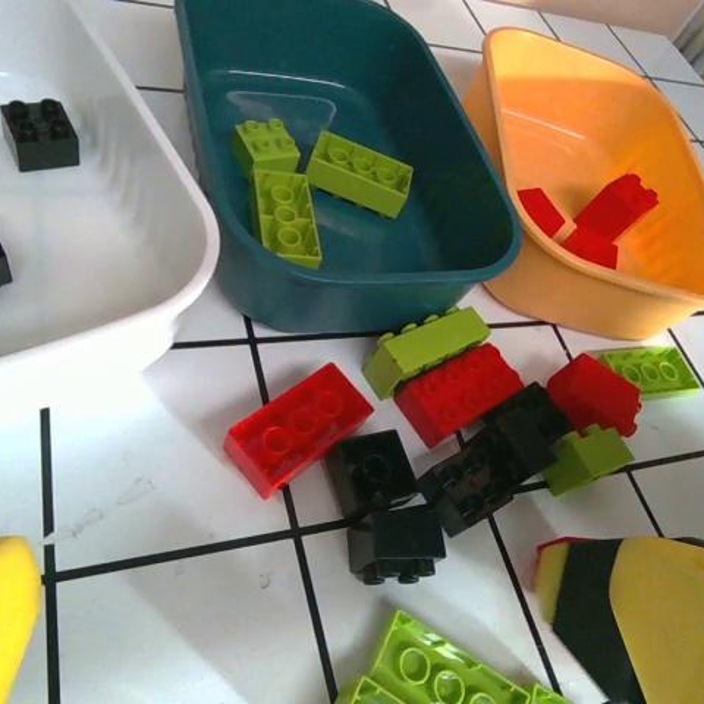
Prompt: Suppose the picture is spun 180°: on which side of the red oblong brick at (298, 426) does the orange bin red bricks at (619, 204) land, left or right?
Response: left

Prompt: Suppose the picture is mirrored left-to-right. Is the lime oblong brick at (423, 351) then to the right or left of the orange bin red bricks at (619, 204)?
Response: right

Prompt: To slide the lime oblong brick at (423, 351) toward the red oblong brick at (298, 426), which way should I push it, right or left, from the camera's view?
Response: left

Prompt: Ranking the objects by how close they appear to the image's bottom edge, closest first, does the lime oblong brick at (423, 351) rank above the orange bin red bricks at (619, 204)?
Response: yes

